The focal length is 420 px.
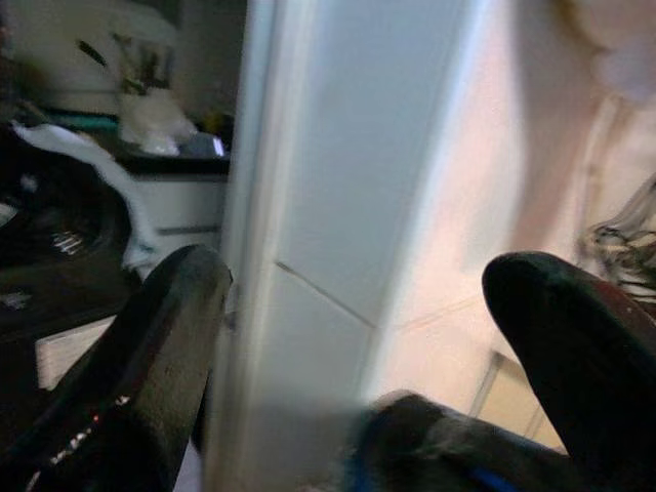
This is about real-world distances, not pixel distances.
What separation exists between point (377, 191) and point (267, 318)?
0.171 m

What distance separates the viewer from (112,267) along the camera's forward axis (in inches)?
14.22

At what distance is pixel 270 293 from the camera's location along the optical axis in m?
0.371

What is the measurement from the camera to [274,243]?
1.167 feet

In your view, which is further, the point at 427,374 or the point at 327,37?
the point at 427,374

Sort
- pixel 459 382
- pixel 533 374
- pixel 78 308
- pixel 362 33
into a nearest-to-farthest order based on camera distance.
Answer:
pixel 533 374
pixel 362 33
pixel 78 308
pixel 459 382

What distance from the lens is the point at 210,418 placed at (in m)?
0.456

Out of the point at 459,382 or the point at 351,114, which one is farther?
the point at 459,382

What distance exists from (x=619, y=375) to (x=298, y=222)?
0.916ft

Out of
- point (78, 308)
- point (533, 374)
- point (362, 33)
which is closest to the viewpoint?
point (533, 374)

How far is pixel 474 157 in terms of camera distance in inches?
10.40

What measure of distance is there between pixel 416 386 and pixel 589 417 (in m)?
0.307

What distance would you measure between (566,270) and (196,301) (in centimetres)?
7.1

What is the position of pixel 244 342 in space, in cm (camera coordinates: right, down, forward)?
(-7.7, 9.8, 39.5)

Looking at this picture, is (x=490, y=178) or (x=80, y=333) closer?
(x=490, y=178)

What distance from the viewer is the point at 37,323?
1.066 ft

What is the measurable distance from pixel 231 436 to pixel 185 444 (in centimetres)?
40.6

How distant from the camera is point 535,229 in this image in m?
0.383

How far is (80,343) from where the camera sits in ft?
1.173

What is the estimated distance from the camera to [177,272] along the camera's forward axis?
0.261ft

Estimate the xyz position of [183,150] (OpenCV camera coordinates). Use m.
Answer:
(-0.360, -0.229, 1.054)

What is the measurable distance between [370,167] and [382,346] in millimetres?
126

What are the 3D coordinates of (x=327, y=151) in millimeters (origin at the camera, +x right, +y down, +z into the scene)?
(1, -65, 300)
